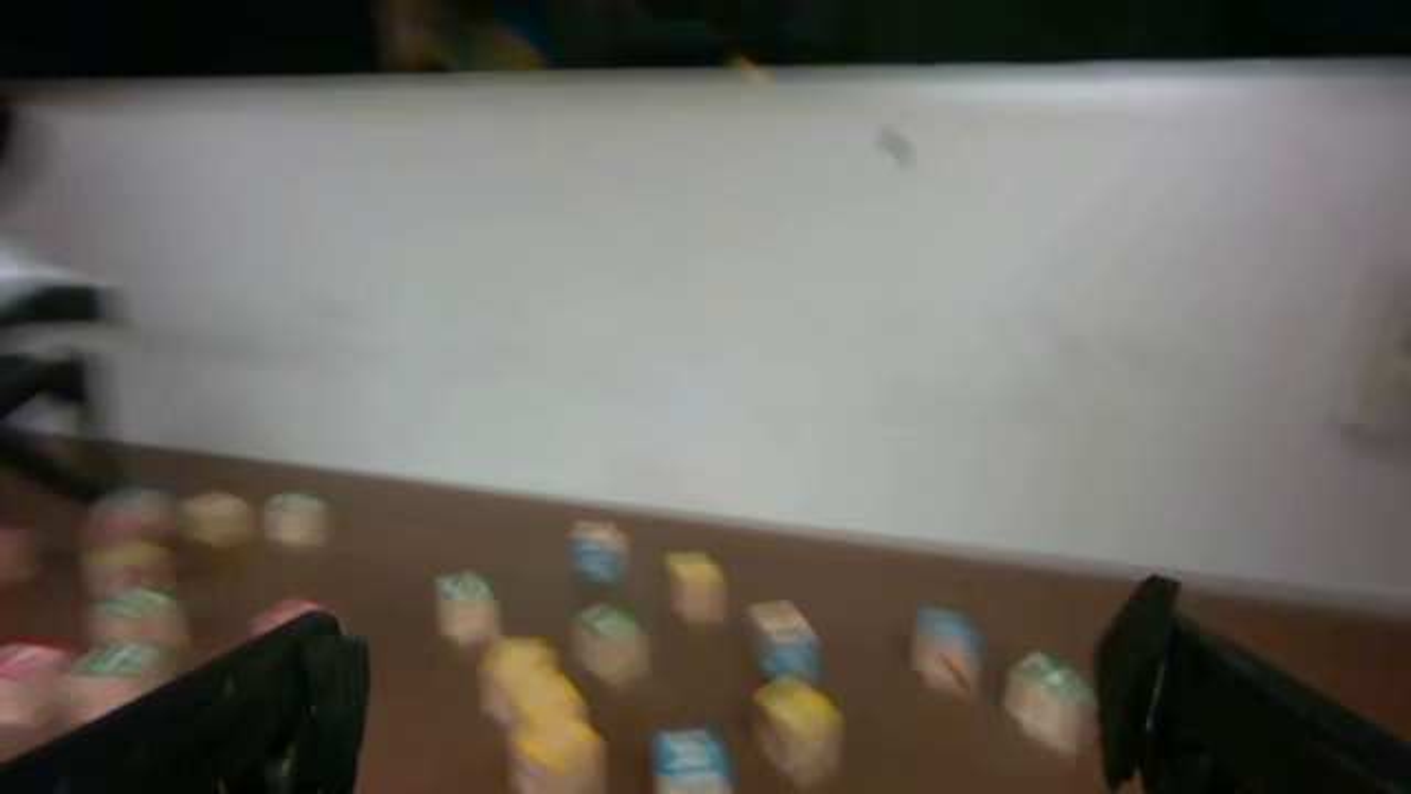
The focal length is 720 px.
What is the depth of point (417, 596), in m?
0.525
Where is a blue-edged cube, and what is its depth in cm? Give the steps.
Location: (688, 750)
Edges: (653, 760), (728, 760)
Span in the image = 728 - 653 = 75 px
Real span ~ 3.6 cm
Distance from the camera = focal length * real span / span in the image = 720 * 3.6 / 75 = 34.6 cm
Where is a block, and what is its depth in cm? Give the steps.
Location: (1046, 691)
Edges: (1032, 734), (1068, 663)
Span in the image = sqrt((1068 - 1032)**2 + (734 - 663)**2) = 80 px
Real span ~ 4.5 cm
Distance from the camera = focal length * real span / span in the image = 720 * 4.5 / 80 = 40.5 cm
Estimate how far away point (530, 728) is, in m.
0.358
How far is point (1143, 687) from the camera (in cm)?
8.6
